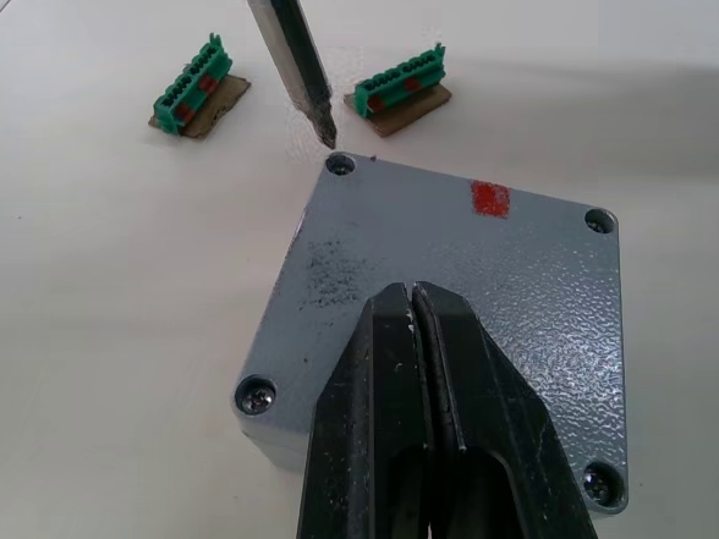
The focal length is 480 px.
### I want to know how far the lid at (461, 247) is from the camera.
111 millimetres

### The lid at (461, 247) from pixel (605, 467), distance?
52 millimetres

### Is pixel (512, 384) or is pixel (313, 300) the farther one from the camera?
pixel (313, 300)

### Checking: how far is pixel (294, 424) from my camera right now?
86 millimetres

